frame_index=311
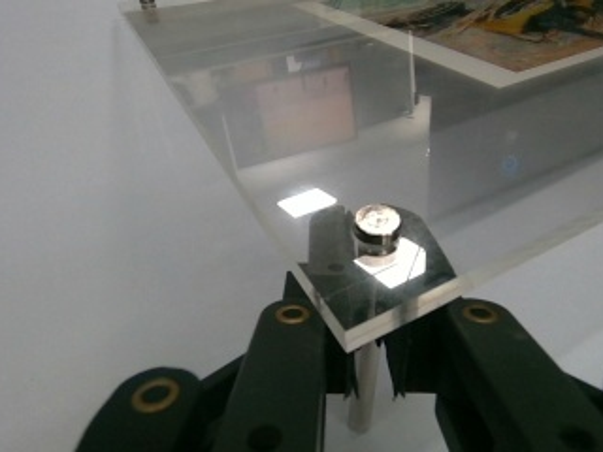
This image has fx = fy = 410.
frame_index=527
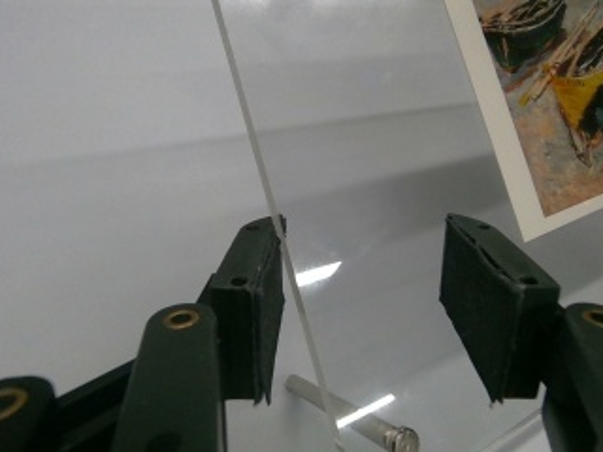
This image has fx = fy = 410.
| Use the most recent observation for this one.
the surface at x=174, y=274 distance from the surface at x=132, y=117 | 109 mm. |
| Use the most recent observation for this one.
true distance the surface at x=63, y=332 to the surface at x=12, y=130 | 120 mm. |
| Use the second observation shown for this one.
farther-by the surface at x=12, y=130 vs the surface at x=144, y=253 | 31 mm. |
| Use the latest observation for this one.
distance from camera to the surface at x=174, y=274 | 178 mm. |
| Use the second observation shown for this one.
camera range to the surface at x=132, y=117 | 236 mm. |
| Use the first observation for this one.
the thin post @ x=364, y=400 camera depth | 86 mm. |
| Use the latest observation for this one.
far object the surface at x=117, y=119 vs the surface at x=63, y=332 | The surface at x=117, y=119. |
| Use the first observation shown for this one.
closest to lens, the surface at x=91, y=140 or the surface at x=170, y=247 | The surface at x=170, y=247. |
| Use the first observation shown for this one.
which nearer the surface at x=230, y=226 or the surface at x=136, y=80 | The surface at x=230, y=226. |
